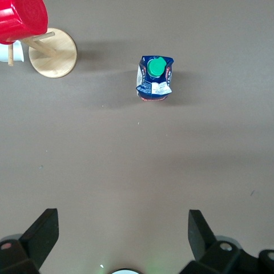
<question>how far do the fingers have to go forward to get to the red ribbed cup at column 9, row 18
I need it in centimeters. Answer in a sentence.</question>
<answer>The fingertips would come level with the red ribbed cup at column 9, row 18 after a forward move of 14.4 cm.</answer>
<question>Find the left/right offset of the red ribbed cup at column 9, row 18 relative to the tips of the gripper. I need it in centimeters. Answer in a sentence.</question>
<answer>Measured sideways from the fingers, the position of the red ribbed cup at column 9, row 18 is 15.8 cm left.</answer>
